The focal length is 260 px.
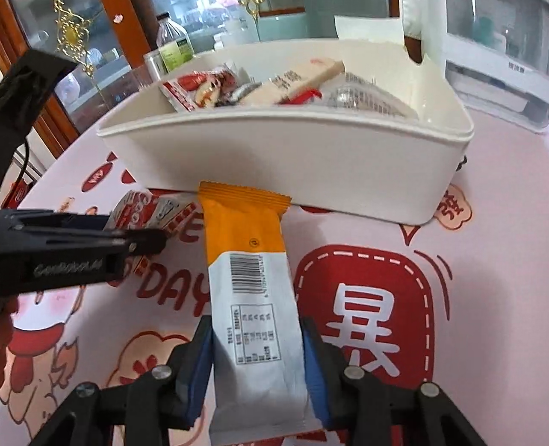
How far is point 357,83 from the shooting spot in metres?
0.19

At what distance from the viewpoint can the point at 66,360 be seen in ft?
0.47

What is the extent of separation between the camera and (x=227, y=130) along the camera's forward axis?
161 mm

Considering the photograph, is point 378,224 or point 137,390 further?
point 378,224

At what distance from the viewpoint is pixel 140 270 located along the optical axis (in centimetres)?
18.9

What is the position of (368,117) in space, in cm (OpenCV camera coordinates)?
(4.9, -5.6, 12.2)

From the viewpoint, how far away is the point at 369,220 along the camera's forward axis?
188 millimetres

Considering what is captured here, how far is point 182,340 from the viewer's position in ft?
0.49

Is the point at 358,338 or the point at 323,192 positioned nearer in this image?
the point at 358,338

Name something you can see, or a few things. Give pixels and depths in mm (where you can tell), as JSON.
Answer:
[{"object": "white appliance", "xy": [504, 46]}, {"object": "cookie packet", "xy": [147, 211], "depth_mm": 181}, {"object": "pink tablecloth", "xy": [491, 260]}]

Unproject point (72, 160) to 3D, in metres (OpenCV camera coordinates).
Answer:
(-0.411, -0.145, 0.414)

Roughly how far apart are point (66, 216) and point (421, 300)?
0.25 m

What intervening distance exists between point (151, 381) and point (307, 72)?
267 mm

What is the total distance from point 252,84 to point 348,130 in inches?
7.61

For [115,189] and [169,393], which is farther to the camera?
[115,189]

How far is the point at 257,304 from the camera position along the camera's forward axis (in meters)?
0.10

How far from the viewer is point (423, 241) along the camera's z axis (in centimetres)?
16.8

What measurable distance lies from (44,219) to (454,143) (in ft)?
0.84
